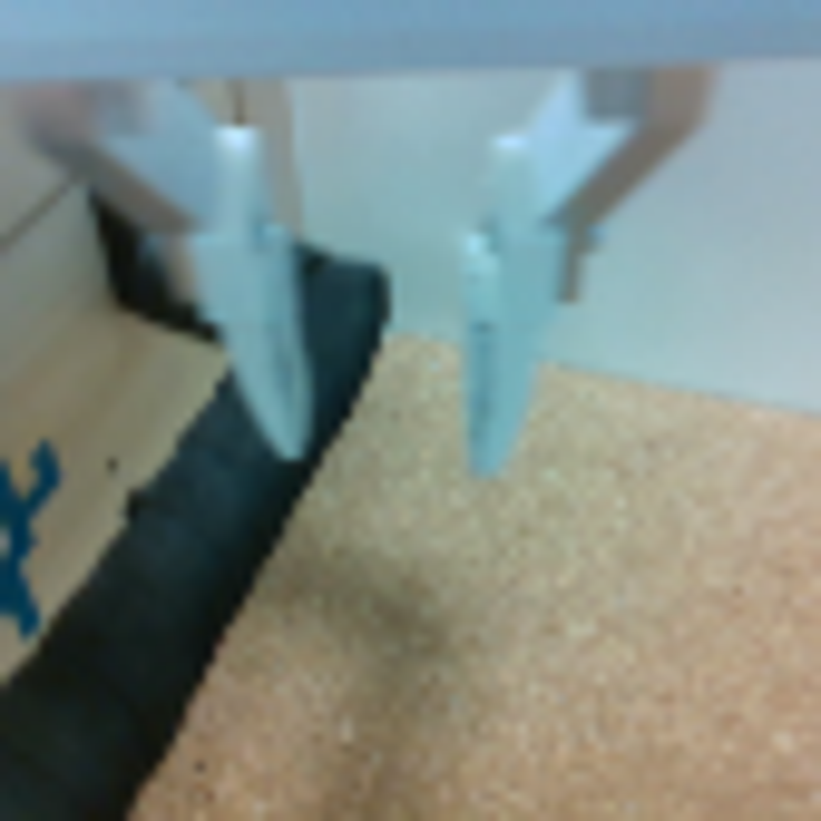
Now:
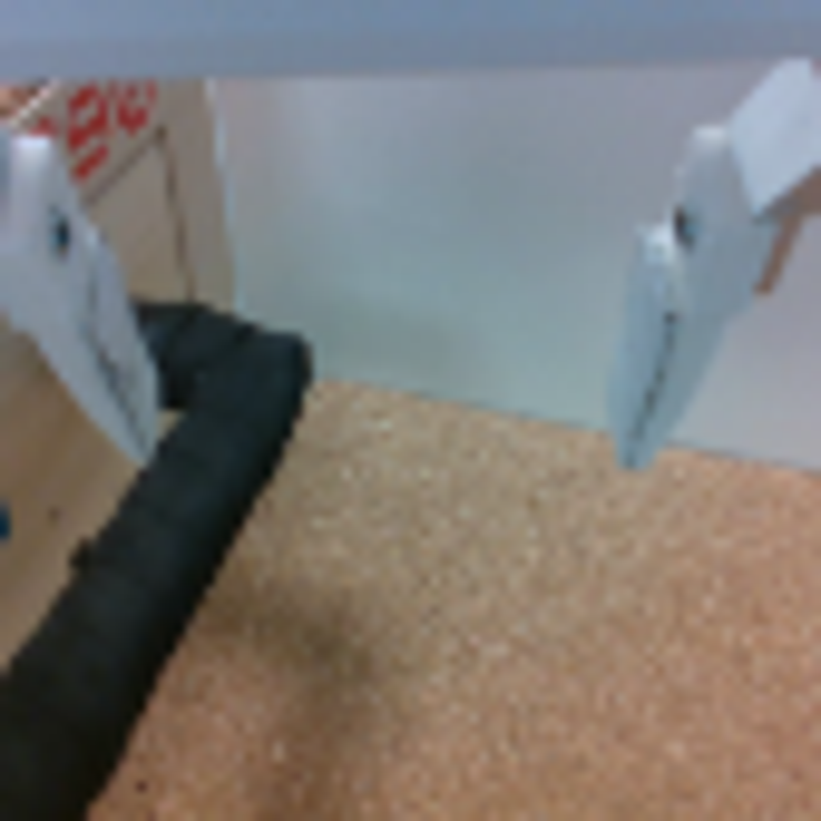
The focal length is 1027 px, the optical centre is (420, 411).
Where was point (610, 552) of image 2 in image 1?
[704, 522]
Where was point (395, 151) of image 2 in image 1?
[474, 84]
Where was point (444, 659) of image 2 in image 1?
[525, 636]
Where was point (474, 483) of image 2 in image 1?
[555, 448]
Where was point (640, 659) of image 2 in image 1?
[741, 641]
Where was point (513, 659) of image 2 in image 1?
[600, 638]
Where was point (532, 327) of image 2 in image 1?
[621, 278]
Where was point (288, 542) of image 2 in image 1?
[356, 508]
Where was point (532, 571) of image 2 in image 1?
[622, 543]
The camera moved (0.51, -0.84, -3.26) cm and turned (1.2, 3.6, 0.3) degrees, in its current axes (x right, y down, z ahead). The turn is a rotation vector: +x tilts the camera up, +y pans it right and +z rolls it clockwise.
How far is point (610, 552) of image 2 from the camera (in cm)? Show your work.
Match in image 1: (704, 522)
Lens distortion: small
Without the rotation = (704, 522) rotated by (-1.2, -3.6, -0.3) degrees = (637, 541)
Shift in x = 637 - 610 = 27 px
Pixels from centre = 637 - 420 = 217 px
Depth = (focal length · move right - pixels from centre · move ahead) / shift = (1027 · 0.51 - 217 · (-3.26)) / 27 = (523.77 - (-707.42)) / 27 = 1231.19 / 27 = 45.6 cm
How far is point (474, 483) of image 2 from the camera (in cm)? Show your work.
Match in image 1: (555, 448)
Lens distortion: small
Without the rotation = (555, 448) rotated by (-1.2, -3.6, -0.3) degrees = (490, 469)
Shift in x = 490 - 474 = 16 px
Pixels from centre = 490 - 420 = 70 px
Depth = (focal length · move right - pixels from centre · move ahead) / shift = (1027 · 0.51 - 70 · (-3.26)) / 16 = (523.77 - (-228.2)) / 16 = 751.97 / 16 = 47.0 cm
